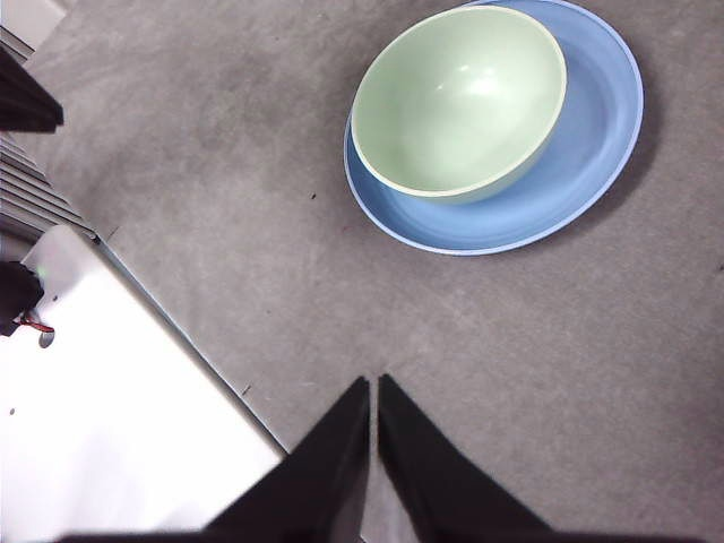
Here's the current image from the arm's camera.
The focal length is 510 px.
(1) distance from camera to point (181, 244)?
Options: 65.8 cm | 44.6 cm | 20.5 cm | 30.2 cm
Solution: 44.6 cm
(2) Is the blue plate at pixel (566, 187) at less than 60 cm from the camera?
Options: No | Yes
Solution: Yes
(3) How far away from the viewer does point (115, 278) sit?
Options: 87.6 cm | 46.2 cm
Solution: 46.2 cm
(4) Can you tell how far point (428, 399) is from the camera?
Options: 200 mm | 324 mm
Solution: 324 mm
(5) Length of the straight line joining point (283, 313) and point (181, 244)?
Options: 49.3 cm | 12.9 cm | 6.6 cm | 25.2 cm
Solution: 12.9 cm
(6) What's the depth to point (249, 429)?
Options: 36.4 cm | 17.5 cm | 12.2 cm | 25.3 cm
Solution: 36.4 cm
